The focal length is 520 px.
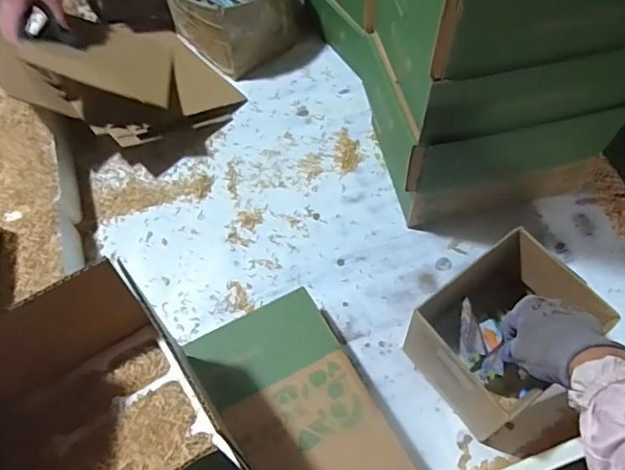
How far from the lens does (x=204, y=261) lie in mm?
709

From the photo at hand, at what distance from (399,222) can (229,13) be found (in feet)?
1.239

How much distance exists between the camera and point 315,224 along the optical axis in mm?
728

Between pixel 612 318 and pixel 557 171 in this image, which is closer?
pixel 612 318

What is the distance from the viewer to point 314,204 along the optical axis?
74.6 centimetres

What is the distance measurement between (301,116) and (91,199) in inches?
13.05

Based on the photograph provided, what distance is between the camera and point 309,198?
0.750 m

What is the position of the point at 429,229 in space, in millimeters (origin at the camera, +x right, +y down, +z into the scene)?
(163, -7, 718)

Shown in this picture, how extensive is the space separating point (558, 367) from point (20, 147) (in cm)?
69.6

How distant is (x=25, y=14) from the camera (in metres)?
0.696

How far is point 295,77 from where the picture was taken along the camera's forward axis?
87.2 centimetres

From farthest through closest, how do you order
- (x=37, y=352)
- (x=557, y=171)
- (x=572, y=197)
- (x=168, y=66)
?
1. (x=168, y=66)
2. (x=572, y=197)
3. (x=557, y=171)
4. (x=37, y=352)

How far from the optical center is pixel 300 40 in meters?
0.925

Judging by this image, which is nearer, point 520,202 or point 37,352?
point 37,352

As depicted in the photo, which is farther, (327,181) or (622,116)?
(327,181)

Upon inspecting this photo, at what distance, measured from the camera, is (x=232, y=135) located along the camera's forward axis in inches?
31.98

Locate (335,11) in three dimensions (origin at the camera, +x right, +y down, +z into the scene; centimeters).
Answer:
(3.7, -33.9, 82.0)

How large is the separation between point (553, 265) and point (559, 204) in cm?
20.9

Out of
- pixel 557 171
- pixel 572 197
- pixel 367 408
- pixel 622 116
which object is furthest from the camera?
pixel 572 197

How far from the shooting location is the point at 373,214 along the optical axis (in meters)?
0.729

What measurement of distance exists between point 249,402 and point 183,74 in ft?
1.741

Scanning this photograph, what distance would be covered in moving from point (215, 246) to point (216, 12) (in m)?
0.330

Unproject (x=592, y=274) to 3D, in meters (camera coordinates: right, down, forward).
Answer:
(0.368, 0.052, 0.663)
